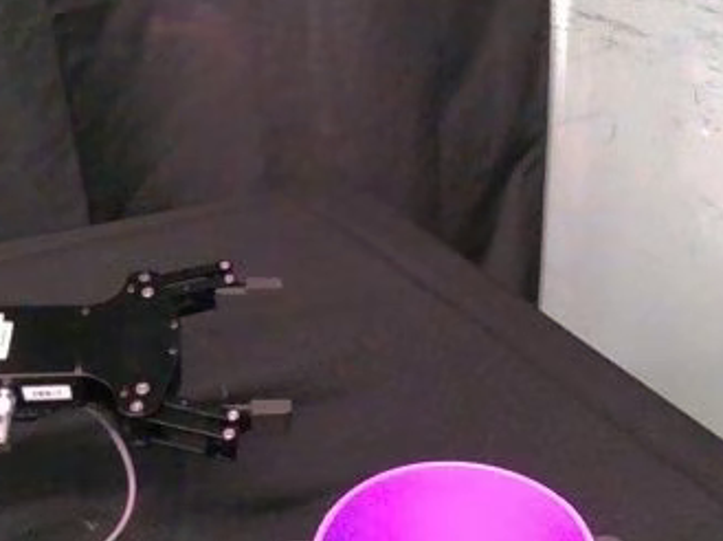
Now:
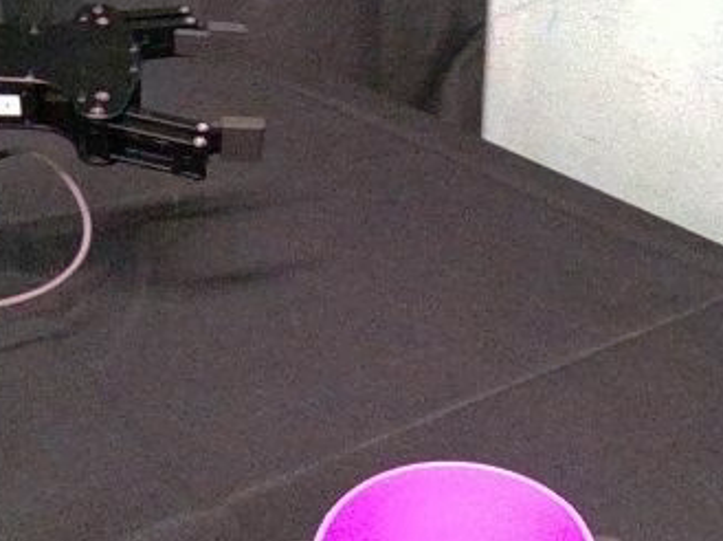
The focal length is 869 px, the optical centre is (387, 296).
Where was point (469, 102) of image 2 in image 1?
[530, 204]
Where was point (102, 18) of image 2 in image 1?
[147, 288]
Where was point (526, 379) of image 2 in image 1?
out of view
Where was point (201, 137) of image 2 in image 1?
[230, 428]
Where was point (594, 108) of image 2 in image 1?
[653, 227]
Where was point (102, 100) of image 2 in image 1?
[141, 393]
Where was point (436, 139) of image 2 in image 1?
[485, 306]
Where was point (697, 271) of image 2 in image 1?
[722, 501]
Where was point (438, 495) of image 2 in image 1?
moved
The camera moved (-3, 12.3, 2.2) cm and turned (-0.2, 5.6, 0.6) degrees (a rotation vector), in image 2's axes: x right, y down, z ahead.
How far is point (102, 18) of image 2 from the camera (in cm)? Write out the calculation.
Match in image 1: (147, 288)
Lens distortion: small
Corrected for the turn = (147, 288) rotated by (0.2, -5.6, -0.6) degrees = (53, 288)
Disparity in y = 288 − 18 = 270 px
Pixels from centre = 288 − 296 = -8 px
Depth = (focal length × move down − pixels from centre × move ahead) / disparity = (869 × 12.3 − (-8) × 2.2) / 270 = (10688.7 − (-17.6)) / 270 = 10706.3 / 270 = 39.7 cm
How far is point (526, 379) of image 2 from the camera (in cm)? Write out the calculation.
Match in image 1: out of view, so can't triangulate
Estimated depth ≈ 38.0 cm
